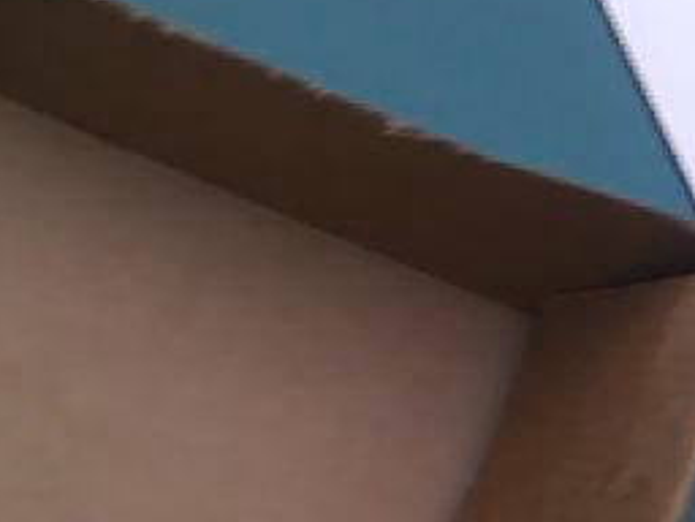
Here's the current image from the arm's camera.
Checking: how far is the spot at pixel x=329, y=175 from my camera right now?
approximately 356 mm

Is the spot at pixel x=566, y=409 more remote from the camera than the spot at pixel x=557, y=118?
no

If I'm looking through this camera, how far away is the spot at pixel x=286, y=243?
approximately 419 mm

If I'm looking through this camera, how far away is the spot at pixel x=99, y=273?
approximately 421 mm

In this picture, how far from the camera is the spot at pixel x=156, y=474?
approximately 402 mm

